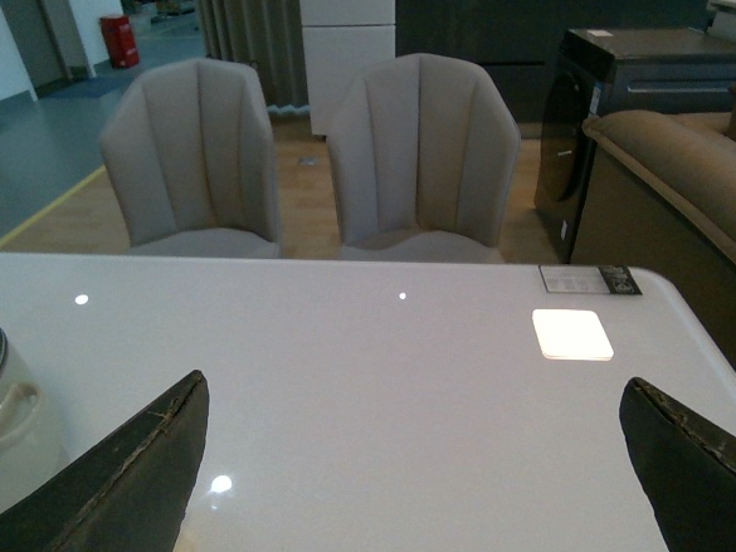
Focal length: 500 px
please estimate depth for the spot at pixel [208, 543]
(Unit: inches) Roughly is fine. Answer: roughly 17in
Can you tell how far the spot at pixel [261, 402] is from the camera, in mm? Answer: roughly 570mm
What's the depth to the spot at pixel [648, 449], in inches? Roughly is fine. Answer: roughly 4in
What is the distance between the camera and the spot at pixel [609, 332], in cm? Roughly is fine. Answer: roughly 67cm
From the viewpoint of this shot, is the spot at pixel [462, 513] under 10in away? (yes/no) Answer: no
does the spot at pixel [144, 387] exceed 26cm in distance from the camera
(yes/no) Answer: yes
